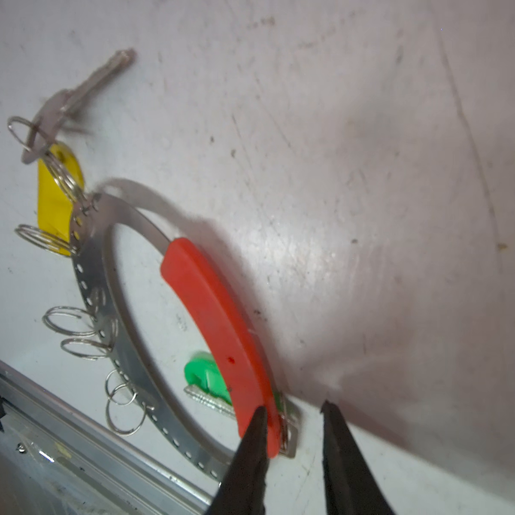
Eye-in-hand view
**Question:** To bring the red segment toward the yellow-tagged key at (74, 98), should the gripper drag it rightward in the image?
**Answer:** no

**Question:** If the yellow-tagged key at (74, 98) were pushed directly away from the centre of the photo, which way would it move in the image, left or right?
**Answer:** left

